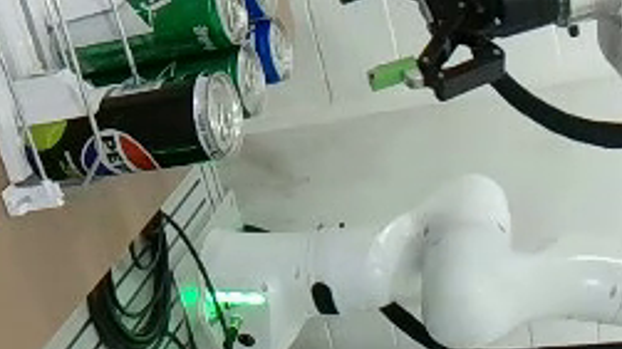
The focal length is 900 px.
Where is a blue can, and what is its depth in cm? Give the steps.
Location: (271, 43)
Edge pixels: (261, 20), (285, 76)
Size in the image = sqrt((285 - 261)^2 + (76 - 20)^2) = 61 px
True size: about 4.8 cm
Depth = focal length * true size / size in the image = 900 * 4.8 / 61 = 70.8 cm
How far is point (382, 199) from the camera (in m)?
2.193
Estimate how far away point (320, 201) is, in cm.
226.0
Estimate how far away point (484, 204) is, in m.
1.043
